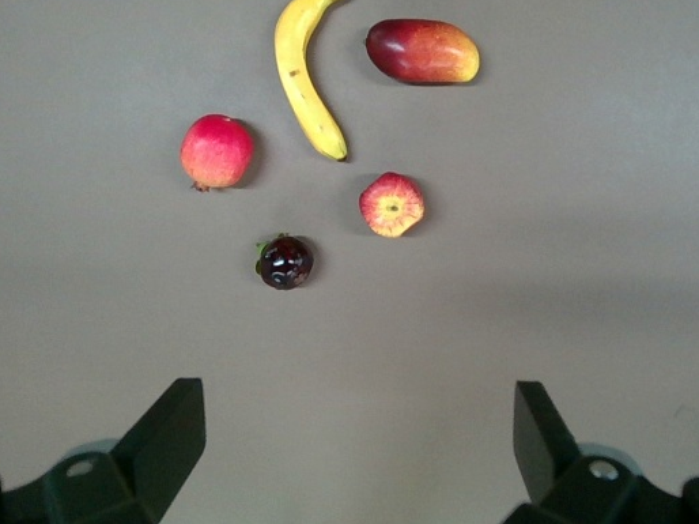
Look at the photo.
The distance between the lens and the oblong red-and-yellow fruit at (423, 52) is 21.4 inches.
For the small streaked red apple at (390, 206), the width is 2.6 inches.
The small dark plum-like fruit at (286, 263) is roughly 2.3 inches across.
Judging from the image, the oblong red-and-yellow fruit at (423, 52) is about 4.7 inches long.
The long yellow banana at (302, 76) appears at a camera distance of 22.5 inches.
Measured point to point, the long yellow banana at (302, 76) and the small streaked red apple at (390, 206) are 6.7 inches apart.
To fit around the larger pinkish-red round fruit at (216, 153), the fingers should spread 3.0 inches.
